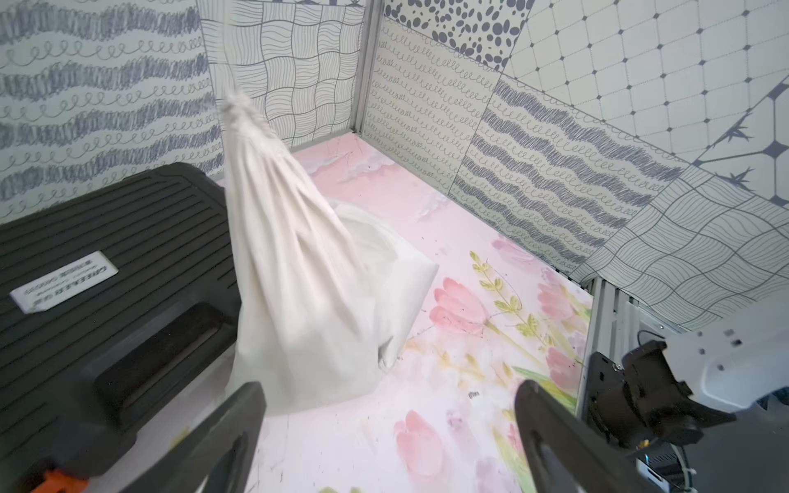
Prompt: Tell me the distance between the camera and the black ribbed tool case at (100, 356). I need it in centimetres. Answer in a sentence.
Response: Looking through the camera, the black ribbed tool case is about 25.1 centimeters away.

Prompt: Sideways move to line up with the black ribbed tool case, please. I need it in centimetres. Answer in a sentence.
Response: Relative to the jaws, the side-to-side position of the black ribbed tool case is 26.3 centimeters to the left.

